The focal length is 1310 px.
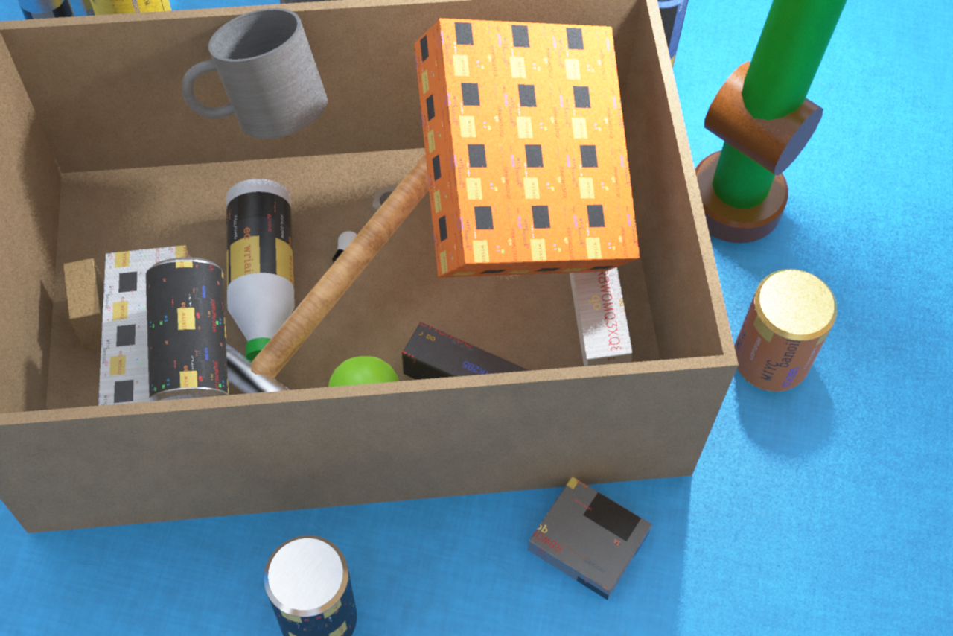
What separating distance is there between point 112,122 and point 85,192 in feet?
0.30

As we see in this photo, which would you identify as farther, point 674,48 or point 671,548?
point 674,48

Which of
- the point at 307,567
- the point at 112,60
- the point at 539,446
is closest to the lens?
the point at 307,567

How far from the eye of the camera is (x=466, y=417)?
3.429 feet

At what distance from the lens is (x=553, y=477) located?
46.17 inches

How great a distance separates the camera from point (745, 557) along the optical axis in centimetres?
116.6

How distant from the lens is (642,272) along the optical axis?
1.31 m

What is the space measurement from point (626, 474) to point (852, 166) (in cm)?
44.4

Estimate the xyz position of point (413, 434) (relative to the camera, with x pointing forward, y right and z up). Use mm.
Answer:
(1064, -51, -95)

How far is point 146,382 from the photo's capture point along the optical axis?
1.16 m

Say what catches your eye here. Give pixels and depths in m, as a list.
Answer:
- box (524, 148): 1.105 m
- hammer (327, 289): 1.201 m

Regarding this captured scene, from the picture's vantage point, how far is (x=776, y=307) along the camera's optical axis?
1166 mm

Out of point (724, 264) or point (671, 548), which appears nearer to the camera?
point (671, 548)

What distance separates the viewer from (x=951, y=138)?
1.40m

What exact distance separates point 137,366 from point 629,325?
46.6cm

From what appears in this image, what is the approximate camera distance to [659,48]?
3.830ft

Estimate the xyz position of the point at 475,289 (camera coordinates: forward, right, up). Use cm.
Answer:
(129.4, -0.1, 2.8)

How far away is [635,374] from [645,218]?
30.8cm
